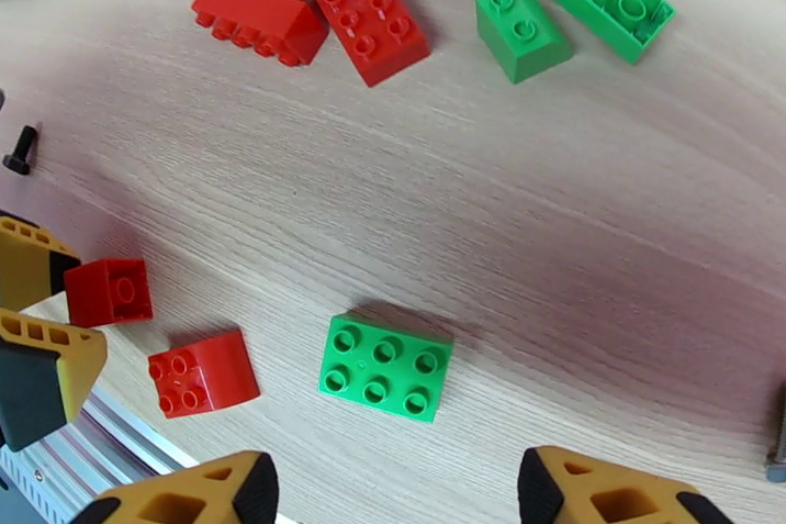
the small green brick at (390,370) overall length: 1.8 inches
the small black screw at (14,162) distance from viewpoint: 9.1 inches
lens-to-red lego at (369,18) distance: 7.1 inches
